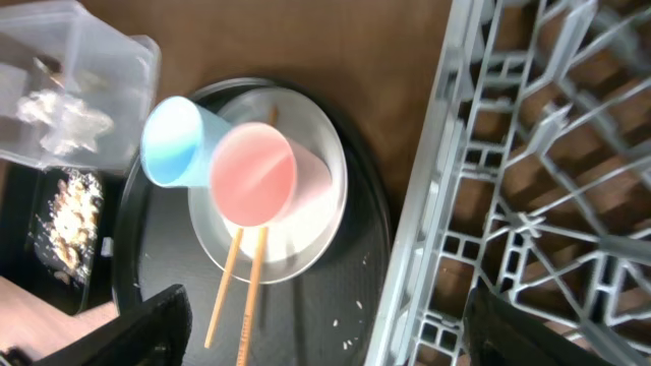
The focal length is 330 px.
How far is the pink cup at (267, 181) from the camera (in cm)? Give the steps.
True size: about 7.8 cm
Edges: (232, 129), (290, 214)
Apparent size = sqrt((290 - 232)^2 + (214 - 129)^2) = 103 px
Depth = focal length * true size / apparent size = 330 * 7.8 / 103 = 25.0 cm
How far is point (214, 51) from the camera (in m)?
0.401
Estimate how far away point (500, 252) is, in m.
0.230
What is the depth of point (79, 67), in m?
0.355
